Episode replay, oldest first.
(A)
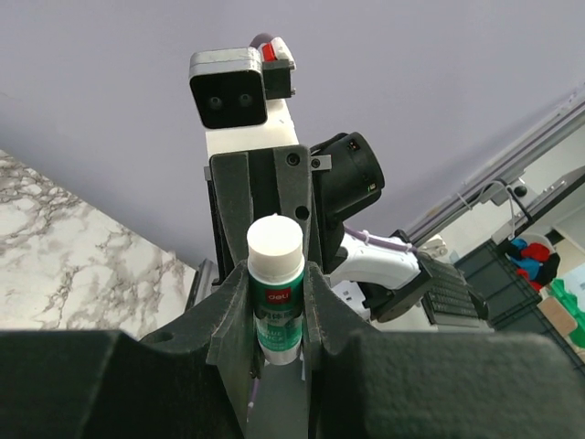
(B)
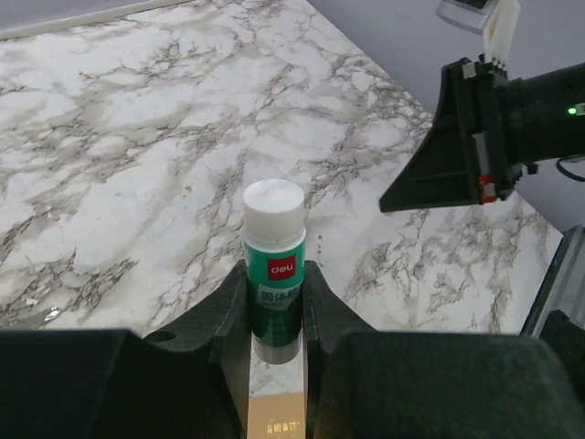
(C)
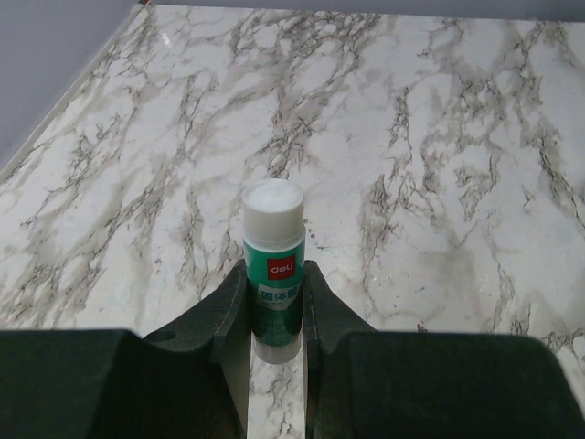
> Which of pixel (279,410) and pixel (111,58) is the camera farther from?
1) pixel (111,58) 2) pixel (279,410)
1
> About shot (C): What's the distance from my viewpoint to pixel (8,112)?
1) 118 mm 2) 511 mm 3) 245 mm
2
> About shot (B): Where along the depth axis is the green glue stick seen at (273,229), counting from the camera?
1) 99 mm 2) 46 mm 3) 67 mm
1
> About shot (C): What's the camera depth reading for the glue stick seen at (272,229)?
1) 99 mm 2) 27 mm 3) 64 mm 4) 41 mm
1
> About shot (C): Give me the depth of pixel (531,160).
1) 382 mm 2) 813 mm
1
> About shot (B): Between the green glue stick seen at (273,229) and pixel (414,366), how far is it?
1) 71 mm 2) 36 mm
1
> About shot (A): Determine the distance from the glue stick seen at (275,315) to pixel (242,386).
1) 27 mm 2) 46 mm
1
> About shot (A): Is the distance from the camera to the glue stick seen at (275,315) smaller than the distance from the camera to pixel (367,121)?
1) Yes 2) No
1
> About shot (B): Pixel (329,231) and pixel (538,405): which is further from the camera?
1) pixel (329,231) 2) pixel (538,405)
1
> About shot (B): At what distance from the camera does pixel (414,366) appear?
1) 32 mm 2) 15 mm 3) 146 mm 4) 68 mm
1
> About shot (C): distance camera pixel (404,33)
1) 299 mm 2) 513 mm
2
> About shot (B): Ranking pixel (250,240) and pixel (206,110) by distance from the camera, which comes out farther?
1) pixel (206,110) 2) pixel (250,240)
1
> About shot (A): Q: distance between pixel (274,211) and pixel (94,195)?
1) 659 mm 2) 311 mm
1
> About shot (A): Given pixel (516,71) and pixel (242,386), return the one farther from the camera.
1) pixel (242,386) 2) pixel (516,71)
2
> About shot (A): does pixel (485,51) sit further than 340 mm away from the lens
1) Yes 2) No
1
